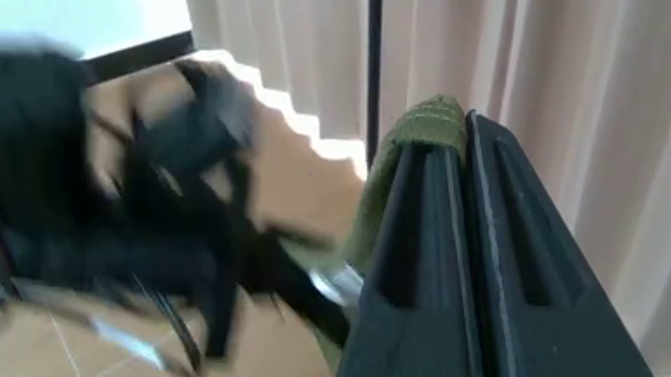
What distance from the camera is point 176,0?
83.26 inches

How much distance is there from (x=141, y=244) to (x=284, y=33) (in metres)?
1.215

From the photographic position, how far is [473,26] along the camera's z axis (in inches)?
35.99

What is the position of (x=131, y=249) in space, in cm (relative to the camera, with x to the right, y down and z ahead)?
(-10.5, 3.1, 31.7)

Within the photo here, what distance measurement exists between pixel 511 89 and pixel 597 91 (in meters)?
0.151

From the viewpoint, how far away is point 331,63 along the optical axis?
4.387ft

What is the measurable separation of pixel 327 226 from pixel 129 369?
501 mm

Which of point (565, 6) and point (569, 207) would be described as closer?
point (565, 6)

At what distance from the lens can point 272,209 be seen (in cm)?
144.2

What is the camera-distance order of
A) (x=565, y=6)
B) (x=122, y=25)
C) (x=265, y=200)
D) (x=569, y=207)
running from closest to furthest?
1. (x=565, y=6)
2. (x=569, y=207)
3. (x=265, y=200)
4. (x=122, y=25)

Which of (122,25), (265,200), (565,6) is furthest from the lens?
(122,25)

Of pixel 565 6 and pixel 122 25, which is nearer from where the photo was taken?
pixel 565 6

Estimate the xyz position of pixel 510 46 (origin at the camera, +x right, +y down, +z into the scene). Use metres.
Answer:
(0.292, -0.238, 0.905)

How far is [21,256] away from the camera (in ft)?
1.014

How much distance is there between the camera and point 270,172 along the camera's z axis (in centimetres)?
154.0

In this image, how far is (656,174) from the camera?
31.48 inches

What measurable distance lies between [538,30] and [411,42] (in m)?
0.330

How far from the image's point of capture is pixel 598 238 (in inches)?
37.49

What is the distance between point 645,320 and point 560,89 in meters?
0.483

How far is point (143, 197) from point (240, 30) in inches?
53.91

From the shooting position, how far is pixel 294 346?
115.3 cm

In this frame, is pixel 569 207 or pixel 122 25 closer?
pixel 569 207

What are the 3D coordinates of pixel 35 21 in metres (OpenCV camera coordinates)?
(-0.930, -0.528, 1.887)
